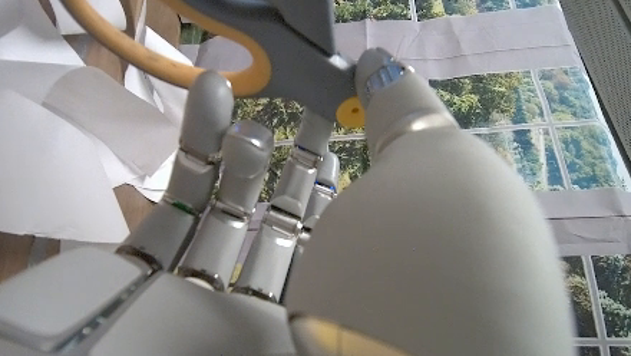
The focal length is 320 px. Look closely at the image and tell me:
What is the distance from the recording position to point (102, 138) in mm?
381

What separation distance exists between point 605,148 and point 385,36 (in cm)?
43.4

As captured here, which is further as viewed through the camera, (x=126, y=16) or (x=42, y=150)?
(x=126, y=16)

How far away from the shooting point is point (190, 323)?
6.2 cm

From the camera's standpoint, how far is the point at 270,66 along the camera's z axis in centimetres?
11.6

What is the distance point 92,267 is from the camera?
66mm

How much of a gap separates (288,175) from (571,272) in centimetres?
55.5

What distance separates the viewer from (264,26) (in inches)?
4.10

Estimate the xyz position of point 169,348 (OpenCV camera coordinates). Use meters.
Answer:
(-0.028, 0.030, 0.056)

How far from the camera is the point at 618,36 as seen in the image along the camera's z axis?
1.360m

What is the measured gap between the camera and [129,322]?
0.189 feet

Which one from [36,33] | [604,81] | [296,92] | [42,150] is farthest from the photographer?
[604,81]

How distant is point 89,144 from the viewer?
248 mm

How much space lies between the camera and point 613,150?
571 millimetres

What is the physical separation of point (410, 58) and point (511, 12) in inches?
9.01

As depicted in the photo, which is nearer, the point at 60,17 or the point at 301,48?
the point at 301,48

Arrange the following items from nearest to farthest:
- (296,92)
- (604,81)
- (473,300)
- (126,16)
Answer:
(473,300) < (296,92) < (126,16) < (604,81)

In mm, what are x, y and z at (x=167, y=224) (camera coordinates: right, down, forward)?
(-49, 14, 101)

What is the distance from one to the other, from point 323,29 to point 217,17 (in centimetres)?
3.3

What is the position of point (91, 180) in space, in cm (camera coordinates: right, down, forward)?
(-18.8, 0.2, 25.8)

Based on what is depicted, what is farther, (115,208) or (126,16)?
(126,16)

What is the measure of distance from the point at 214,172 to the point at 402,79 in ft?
0.221

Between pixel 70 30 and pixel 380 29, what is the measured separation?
0.569 meters
